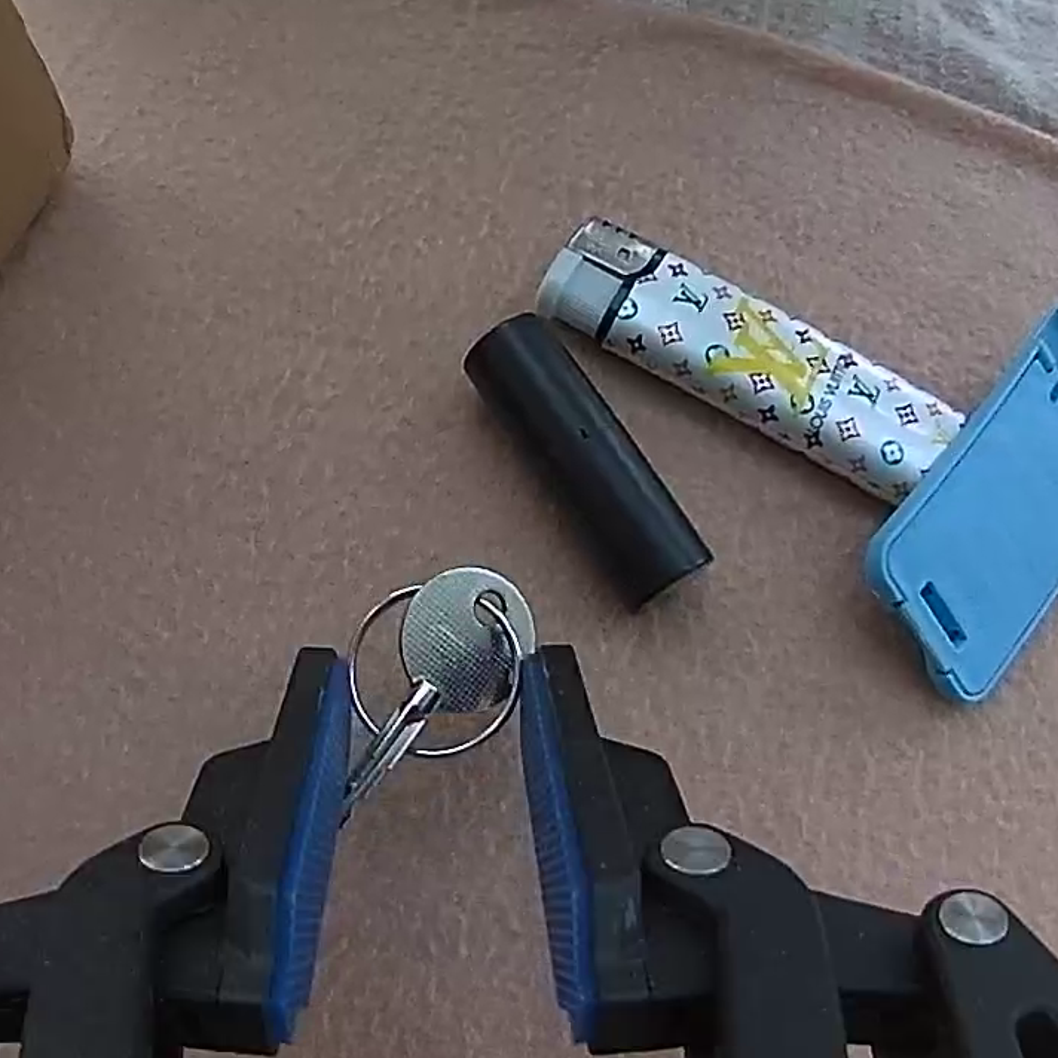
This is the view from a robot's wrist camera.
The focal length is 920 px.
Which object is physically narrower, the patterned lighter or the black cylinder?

black cylinder

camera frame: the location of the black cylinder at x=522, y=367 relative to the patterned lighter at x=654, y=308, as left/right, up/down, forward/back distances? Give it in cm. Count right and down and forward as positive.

[-2.5, 1.1, -0.9]

